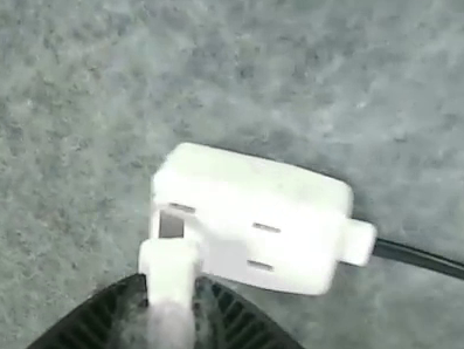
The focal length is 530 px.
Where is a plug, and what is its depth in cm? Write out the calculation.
Pixel: (272, 226)
Edge pixels: (152, 197), (372, 249)
Apparent size = sqrt((372 - 152)**2 + (249 - 197)**2) = 226 px
Real size ~ 6.1 cm
Depth = focal length * real size / apparent size = 530 * 6.1 / 226 = 14.3 cm
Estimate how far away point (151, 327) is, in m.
0.116
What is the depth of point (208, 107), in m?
0.148
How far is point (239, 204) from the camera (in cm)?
13.9
